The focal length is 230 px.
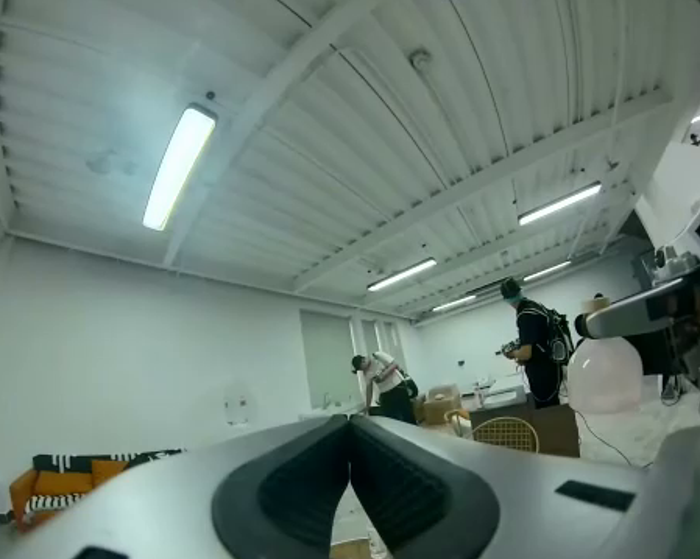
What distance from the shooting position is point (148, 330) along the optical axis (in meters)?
2.098

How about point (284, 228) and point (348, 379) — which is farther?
point (348, 379)

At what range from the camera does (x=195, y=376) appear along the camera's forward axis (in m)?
2.306

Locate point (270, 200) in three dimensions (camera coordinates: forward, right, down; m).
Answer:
(2.188, -0.768, -0.781)

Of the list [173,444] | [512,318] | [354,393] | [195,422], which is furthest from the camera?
[512,318]

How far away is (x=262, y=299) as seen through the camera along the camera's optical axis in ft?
11.436

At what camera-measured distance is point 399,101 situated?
1.486 meters

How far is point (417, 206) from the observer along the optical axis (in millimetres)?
2614

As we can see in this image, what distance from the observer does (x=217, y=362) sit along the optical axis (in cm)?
257.2

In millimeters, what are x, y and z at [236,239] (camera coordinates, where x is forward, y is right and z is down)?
(2615, -1336, -491)

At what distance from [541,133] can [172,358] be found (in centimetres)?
451.1

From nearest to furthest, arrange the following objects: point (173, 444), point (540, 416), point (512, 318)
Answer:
1. point (540, 416)
2. point (173, 444)
3. point (512, 318)

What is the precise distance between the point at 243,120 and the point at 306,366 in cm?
335.9

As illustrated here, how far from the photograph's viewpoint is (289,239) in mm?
2832

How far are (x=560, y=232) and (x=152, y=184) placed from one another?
6.232 metres

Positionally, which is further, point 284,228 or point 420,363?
point 420,363

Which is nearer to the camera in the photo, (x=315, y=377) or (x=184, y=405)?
(x=184, y=405)

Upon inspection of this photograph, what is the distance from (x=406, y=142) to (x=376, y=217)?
3.326 feet

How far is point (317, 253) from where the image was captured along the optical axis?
3230 millimetres

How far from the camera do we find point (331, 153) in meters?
1.829

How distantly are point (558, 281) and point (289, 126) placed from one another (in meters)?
6.382

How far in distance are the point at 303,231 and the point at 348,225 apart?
53.9 centimetres

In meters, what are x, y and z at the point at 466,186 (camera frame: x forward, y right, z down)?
(2.285, 1.228, -1.001)
